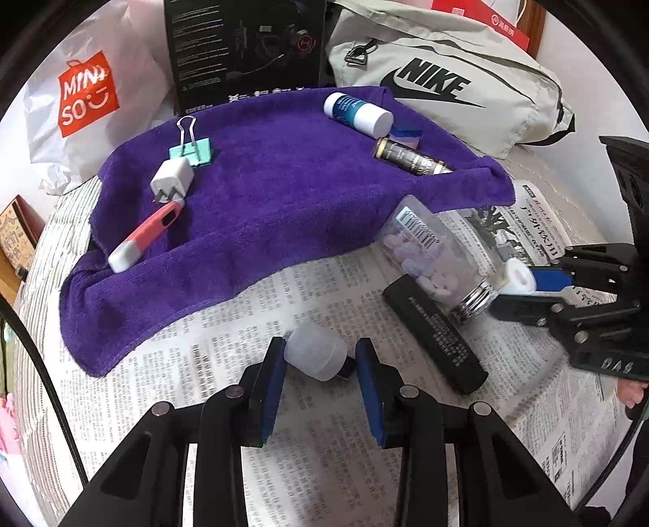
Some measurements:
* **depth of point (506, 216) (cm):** 19
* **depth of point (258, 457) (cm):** 9
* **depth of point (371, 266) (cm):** 15
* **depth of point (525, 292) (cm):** 12
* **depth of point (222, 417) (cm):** 6
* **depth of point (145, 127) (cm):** 21
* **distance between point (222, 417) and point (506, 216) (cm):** 27
